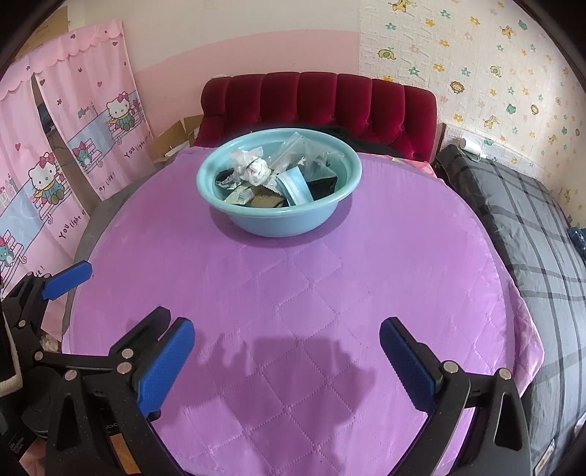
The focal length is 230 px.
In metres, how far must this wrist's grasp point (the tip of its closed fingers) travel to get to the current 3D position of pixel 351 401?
0.17

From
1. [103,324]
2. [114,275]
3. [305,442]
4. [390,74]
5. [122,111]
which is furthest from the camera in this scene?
[122,111]

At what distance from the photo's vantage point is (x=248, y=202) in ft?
1.24

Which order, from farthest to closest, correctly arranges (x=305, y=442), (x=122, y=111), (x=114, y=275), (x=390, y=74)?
1. (x=122, y=111)
2. (x=390, y=74)
3. (x=114, y=275)
4. (x=305, y=442)

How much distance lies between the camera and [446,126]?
2.925 ft

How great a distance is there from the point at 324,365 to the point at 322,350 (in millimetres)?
20

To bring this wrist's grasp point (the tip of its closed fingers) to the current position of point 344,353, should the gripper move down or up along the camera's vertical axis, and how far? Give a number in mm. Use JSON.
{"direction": "down", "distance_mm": 85}

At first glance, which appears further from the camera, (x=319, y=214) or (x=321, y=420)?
(x=319, y=214)

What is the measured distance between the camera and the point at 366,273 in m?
0.31

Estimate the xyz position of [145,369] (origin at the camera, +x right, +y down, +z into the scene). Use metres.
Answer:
(-0.055, 0.044, 0.065)

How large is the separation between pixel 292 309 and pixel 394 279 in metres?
0.15

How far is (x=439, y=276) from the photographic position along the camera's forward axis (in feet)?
0.96

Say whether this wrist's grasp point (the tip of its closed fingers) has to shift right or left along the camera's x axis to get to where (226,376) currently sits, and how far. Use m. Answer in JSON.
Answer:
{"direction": "left", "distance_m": 0.079}

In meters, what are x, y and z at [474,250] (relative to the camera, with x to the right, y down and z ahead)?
(0.340, -0.006, 0.310)

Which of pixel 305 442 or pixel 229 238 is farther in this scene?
pixel 229 238

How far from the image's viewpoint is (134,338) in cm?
9.5

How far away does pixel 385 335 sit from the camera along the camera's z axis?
0.10m

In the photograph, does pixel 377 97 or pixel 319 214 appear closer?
pixel 319 214

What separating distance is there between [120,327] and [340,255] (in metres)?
0.38

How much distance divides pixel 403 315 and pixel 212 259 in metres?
0.30

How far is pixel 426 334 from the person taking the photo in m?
0.25

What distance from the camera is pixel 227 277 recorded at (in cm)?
32.8

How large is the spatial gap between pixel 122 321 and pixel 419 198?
60.0cm

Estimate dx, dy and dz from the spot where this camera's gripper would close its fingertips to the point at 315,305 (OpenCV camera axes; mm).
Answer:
(34, 32, 165)

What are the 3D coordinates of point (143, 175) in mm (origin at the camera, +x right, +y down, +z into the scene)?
(-1003, -545, 1254)

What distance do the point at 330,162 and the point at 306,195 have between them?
0.12 meters

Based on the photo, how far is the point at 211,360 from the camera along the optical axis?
25.6 centimetres
